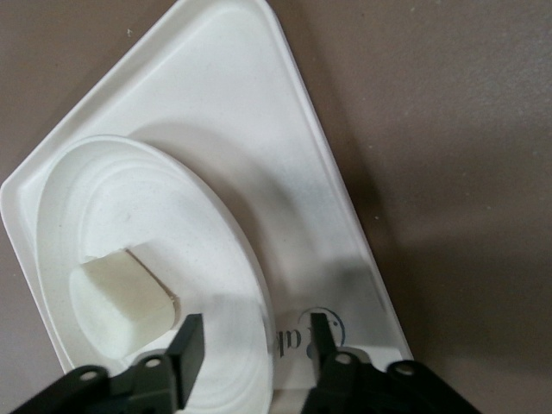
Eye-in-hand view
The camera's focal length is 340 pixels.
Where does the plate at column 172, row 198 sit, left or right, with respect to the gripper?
left
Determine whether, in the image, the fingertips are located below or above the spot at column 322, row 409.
above
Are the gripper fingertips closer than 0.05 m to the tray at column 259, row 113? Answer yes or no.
no
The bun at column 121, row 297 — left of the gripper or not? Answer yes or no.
yes
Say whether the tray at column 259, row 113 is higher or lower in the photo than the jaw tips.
higher
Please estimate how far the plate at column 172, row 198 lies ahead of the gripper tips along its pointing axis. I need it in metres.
0.038 m
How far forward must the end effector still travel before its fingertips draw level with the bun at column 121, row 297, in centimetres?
2.5 cm
